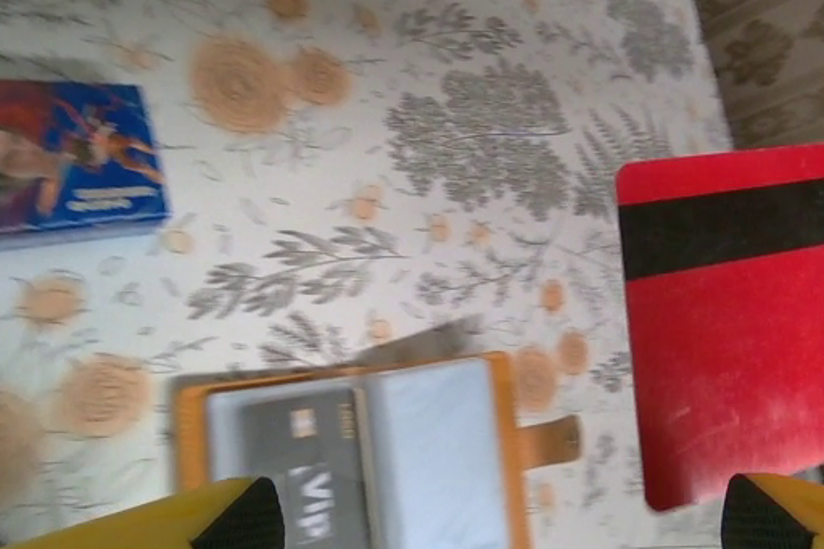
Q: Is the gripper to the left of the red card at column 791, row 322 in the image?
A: yep
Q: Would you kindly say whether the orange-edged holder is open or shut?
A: The orange-edged holder is lying open.
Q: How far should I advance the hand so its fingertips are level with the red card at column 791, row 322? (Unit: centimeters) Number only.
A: 1.9
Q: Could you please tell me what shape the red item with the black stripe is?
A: It looks like a rectangle with rounded corners.
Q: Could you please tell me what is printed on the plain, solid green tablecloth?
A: It's actually whitish, with grey plants and orange-tan round shapes.
